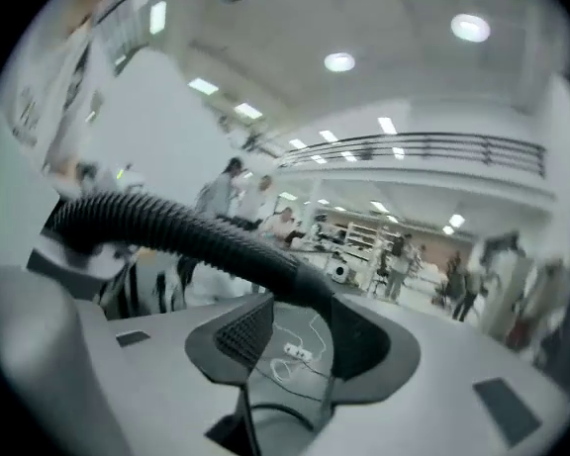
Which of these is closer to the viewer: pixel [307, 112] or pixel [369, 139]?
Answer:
Pixel [369, 139].
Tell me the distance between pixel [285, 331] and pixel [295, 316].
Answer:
Approximately 33 cm.
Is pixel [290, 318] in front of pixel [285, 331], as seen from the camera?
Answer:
No.
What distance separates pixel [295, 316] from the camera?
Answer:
Approximately 170 cm.
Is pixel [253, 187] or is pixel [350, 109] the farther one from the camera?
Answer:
Pixel [350, 109].
